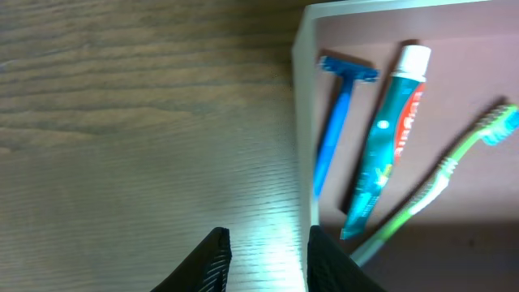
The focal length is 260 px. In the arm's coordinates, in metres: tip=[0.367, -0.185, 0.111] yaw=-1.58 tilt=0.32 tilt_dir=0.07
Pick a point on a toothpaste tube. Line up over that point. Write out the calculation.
Toothpaste tube: pixel (390, 130)
Where the gripper would land: (264, 167)
Error right in the image ≈ 0.093 m
Error up in the image ≈ 0.033 m
Image right, in the arm's axes = (cos(yaw), sin(yaw)) = (cos(-1.58), sin(-1.58)) = (-0.009, -1.000)
Image up, in the arm's axes = (-sin(yaw), cos(yaw)) = (1.000, -0.009)
Move = error right × image right + error up × image up = 0.093 × (-0.009, -1.000) + 0.033 × (1.000, -0.009) = (0.032, -0.093) m
New position = tip + move = (0.367, -0.185) + (0.032, -0.093) = (0.399, -0.278) m
Distance to move = √(0.032² + (-0.093)²) = 0.098 m
Lined up before moving (within 0.02 m)? 0.098 ≥ 0.02, so no
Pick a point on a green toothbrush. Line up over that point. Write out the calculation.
Green toothbrush: pixel (496, 126)
Where the gripper would land: (264, 167)
Error right in the image ≈ 0.174 m
Error up in the image ≈ 0.037 m
Image right, in the arm's axes = (cos(yaw), sin(yaw)) = (cos(-1.58), sin(-1.58)) = (-0.009, -1.000)
Image up, in the arm's axes = (-sin(yaw), cos(yaw)) = (1.000, -0.009)
Move = error right × image right + error up × image up = 0.174 × (-0.009, -1.000) + 0.037 × (1.000, -0.009) = (0.035, -0.174) m
New position = tip + move = (0.367, -0.185) + (0.035, -0.174) = (0.402, -0.359) m
Distance to move = √(0.035² + (-0.174)²) = 0.177 m
Lined up before moving (within 0.02 m)? 0.177 ≥ 0.02, so no
